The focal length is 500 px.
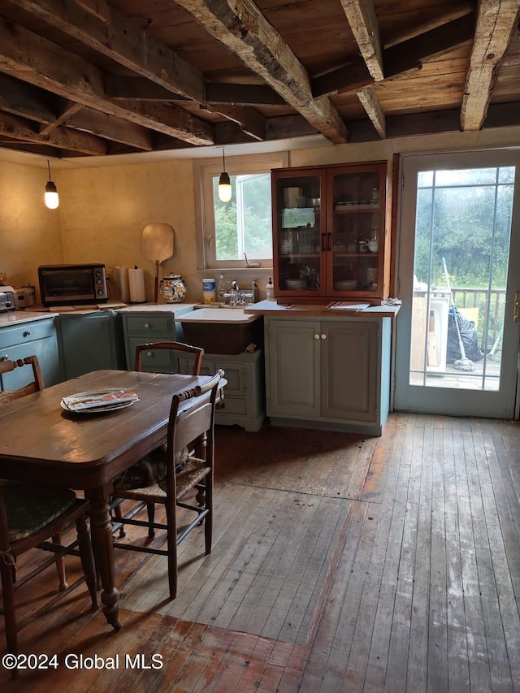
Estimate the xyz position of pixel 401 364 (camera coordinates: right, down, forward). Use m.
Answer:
(1.13, 0.14, 3.97)

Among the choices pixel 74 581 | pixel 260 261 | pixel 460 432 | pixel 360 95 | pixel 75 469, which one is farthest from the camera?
pixel 260 261

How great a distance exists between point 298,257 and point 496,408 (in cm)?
190

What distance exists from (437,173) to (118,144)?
2.46 m

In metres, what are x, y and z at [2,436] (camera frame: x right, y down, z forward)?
(-0.91, 0.32, 1.75)

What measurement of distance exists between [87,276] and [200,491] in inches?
97.5

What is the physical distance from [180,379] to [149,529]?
2.47 ft

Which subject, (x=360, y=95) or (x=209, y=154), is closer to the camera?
(x=360, y=95)

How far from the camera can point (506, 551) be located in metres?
2.25

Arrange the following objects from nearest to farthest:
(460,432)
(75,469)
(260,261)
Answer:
(75,469)
(460,432)
(260,261)

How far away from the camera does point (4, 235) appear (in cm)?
416

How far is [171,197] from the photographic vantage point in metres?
4.41

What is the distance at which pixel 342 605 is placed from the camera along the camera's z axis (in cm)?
195

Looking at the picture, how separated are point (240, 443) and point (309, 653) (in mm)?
1883

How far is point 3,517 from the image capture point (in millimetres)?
1580

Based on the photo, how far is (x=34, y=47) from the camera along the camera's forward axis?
207 centimetres

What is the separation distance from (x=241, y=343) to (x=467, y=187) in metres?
1.99

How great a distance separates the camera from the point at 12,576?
5.60 ft

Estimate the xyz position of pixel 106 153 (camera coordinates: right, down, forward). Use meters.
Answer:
(-1.22, -1.54, 3.95)

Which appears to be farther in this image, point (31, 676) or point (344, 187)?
point (344, 187)

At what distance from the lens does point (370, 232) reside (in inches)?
144

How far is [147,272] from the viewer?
4.59m
